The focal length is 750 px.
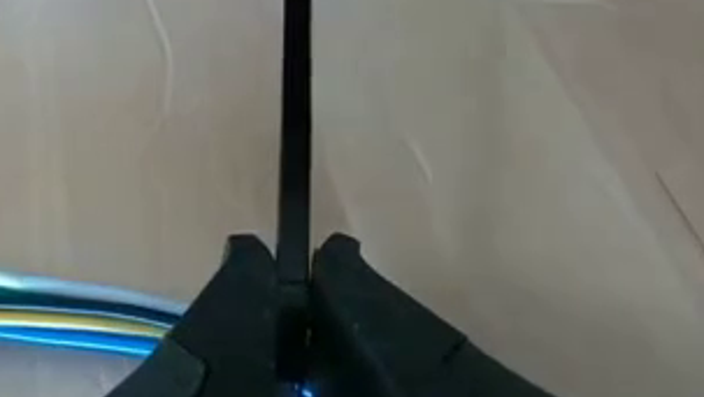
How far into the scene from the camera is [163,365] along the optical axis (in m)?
0.07

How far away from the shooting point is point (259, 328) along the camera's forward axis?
7.7 cm

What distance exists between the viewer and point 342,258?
3.93 inches

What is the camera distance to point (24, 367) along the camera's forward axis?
14.8 cm

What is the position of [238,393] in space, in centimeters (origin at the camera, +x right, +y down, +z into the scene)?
(-1.0, 1.6, 6.4)

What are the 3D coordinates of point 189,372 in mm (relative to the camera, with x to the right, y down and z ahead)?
(-14, 15, 66)

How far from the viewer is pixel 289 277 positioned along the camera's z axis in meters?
0.10

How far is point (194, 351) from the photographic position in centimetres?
7.1

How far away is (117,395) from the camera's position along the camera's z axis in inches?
2.47

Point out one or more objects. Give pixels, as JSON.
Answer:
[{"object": "thin black zip tie", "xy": [291, 26]}]

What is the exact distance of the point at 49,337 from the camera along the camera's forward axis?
15.2 cm
